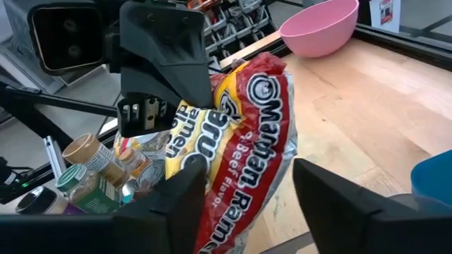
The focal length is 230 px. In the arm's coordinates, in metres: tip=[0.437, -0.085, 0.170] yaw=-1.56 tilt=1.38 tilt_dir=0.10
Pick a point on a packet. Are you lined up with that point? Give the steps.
Packet: pixel (242, 134)
Where the gripper would land if it went straight down: (249, 166)
Offset right in the picture ≈ 0.003 m
Offset up in the picture ≈ 0.006 m
Picture right, in the arm's axes = (cos(yaw), sin(yaw)) = (cos(-1.56), sin(-1.56)) = (0.011, -1.000)
Picture up, in the arm's axes = (-sin(yaw), cos(yaw)) = (1.000, 0.011)
Move = offset right × picture right + offset up × picture up = 0.003 × (0.011, -1.000) + 0.006 × (1.000, 0.011) = (0.006, -0.003) m
New position = tip + move = (0.437, -0.085) + (0.006, -0.003) = (0.443, -0.088) m
Length of the move = √(0.006² + (-0.003)²) = 0.007 m
Lined up (within 0.02 m)? 0.007 < 0.02, so yes
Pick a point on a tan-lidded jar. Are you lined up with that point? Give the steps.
Tan-lidded jar: pixel (85, 152)
Where the gripper would land if it went straight down: (249, 166)
Offset right in the picture ≈ -0.308 m
Offset up in the picture ≈ 0.227 m
Picture right, in the arm's axes = (cos(yaw), sin(yaw)) = (cos(-1.56), sin(-1.56)) = (0.011, -1.000)
Picture up, in the arm's axes = (-sin(yaw), cos(yaw)) = (1.000, 0.011)
Move = offset right × picture right + offset up × picture up = -0.308 × (0.011, -1.000) + 0.227 × (1.000, 0.011) = (0.224, 0.310) m
New position = tip + move = (0.437, -0.085) + (0.224, 0.310) = (0.661, 0.225) m
Length of the move = √(0.224² + 0.310²) = 0.382 m
Lined up (within 0.02 m)? 0.382 ≥ 0.02, so no
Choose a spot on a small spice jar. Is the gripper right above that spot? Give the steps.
Small spice jar: pixel (92, 193)
Where the gripper would land if it went straight down: (249, 166)
Offset right in the picture ≈ -0.277 m
Offset up in the picture ≈ 0.152 m, ignoring height (the point only appears below the landing spot because of the viewpoint)
Picture right, in the arm's axes = (cos(yaw), sin(yaw)) = (cos(-1.56), sin(-1.56)) = (0.011, -1.000)
Picture up, in the arm's axes = (-sin(yaw), cos(yaw)) = (1.000, 0.011)
Move = offset right × picture right + offset up × picture up = -0.277 × (0.011, -1.000) + 0.152 × (1.000, 0.011) = (0.149, 0.279) m
New position = tip + move = (0.437, -0.085) + (0.149, 0.279) = (0.586, 0.194) m
Length of the move = √(0.149² + 0.279²) = 0.316 m
Lined up (within 0.02 m)? 0.316 ≥ 0.02, so no
